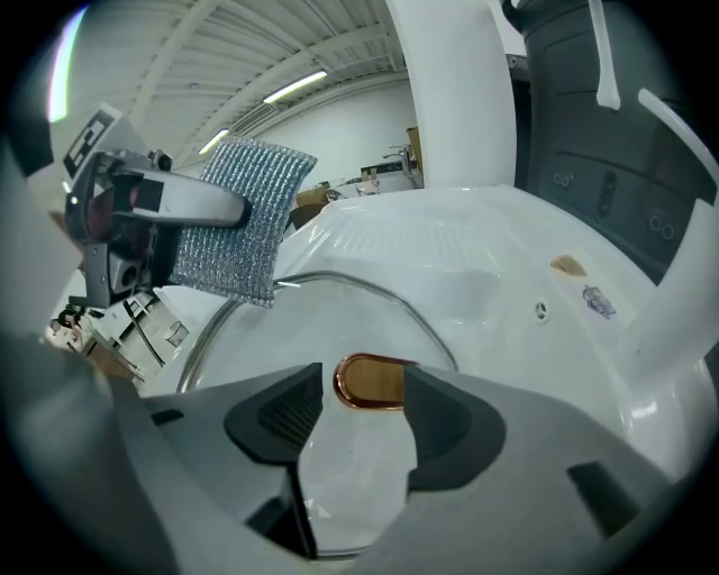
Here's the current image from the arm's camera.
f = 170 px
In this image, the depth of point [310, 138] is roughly 305.6 cm.
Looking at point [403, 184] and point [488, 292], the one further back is point [403, 184].
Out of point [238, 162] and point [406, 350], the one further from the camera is point [406, 350].
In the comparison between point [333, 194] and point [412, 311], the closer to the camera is point [412, 311].
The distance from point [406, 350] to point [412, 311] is 6.3 cm.
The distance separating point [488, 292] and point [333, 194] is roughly 77.9 cm.
